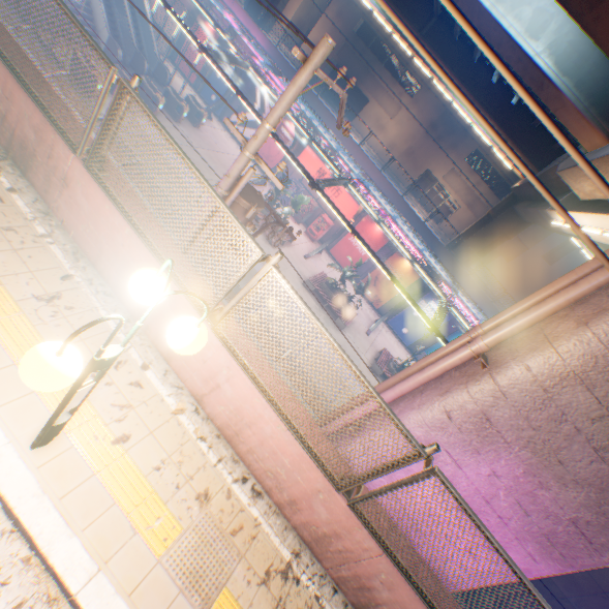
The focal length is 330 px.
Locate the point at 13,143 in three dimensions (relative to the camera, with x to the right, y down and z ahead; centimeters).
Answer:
(-398, -221, 456)

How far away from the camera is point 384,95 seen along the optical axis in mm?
41411

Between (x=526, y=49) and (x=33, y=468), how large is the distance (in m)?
15.3

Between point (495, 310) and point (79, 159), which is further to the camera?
point (495, 310)

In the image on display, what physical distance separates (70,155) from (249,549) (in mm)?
5212

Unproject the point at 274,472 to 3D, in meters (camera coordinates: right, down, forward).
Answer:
(-0.37, 2.10, 4.12)

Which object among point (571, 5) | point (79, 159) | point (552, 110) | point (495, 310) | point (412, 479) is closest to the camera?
point (412, 479)

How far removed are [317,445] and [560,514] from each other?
3590mm

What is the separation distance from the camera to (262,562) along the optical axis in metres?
3.78

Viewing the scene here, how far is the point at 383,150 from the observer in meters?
42.8

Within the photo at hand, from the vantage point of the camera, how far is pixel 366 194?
20924mm

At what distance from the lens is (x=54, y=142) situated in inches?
166

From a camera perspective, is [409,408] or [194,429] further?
[409,408]

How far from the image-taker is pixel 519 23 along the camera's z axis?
1035cm

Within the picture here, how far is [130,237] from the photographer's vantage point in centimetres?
409

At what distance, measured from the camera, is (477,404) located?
14.8ft

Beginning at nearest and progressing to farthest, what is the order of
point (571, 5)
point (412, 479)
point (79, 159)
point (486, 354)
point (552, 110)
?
point (412, 479) → point (79, 159) → point (486, 354) → point (571, 5) → point (552, 110)

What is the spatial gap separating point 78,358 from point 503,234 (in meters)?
34.9

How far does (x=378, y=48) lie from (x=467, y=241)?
92.4ft

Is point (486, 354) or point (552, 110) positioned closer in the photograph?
point (486, 354)

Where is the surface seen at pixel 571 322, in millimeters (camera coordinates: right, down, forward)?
(3337, 221, 4128)

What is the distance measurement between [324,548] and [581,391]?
367 cm

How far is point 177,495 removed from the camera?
3595 mm
